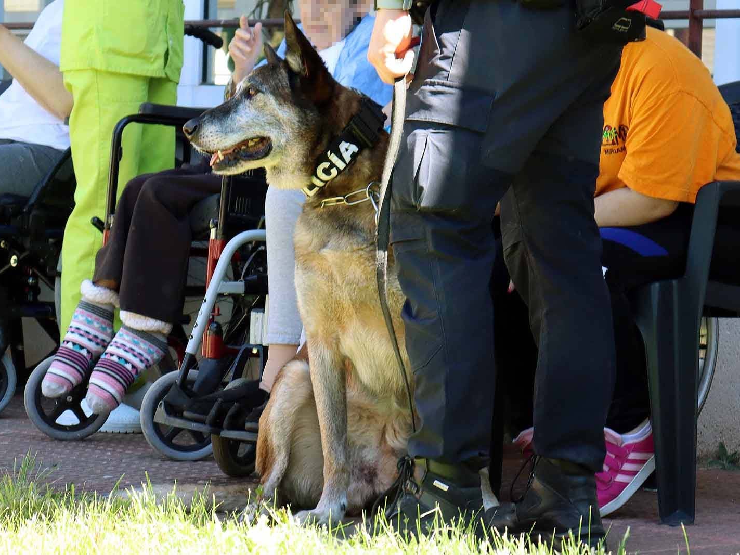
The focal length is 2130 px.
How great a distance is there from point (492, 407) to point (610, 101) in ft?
5.03

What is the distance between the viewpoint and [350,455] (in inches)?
240

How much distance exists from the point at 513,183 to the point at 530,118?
1.39 ft

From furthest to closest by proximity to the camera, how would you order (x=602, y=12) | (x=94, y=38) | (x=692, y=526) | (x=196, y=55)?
(x=196, y=55), (x=94, y=38), (x=692, y=526), (x=602, y=12)

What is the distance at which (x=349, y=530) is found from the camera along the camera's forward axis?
547 cm

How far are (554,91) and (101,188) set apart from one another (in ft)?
16.1

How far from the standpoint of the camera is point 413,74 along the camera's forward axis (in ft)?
15.1

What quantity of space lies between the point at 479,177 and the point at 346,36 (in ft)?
12.3

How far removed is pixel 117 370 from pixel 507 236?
11.7ft

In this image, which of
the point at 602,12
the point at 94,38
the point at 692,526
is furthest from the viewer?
the point at 94,38

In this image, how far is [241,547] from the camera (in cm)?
432

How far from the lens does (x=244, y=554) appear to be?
4221mm

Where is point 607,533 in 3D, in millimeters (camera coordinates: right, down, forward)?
(568, 611, 5078)

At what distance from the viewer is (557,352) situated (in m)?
4.73

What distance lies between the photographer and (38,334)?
38.5 ft

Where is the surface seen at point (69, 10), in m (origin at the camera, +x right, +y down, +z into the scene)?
(-1.28, -1.14, 9.09)

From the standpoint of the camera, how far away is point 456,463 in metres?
4.55

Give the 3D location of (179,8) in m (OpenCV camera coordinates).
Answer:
(-0.85, -1.20, 9.51)

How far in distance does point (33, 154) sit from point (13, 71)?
0.45m

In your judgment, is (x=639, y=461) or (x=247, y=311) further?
(x=247, y=311)

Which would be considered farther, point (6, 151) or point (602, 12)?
point (6, 151)

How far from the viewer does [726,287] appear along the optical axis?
6043mm

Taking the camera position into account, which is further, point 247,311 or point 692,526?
point 247,311
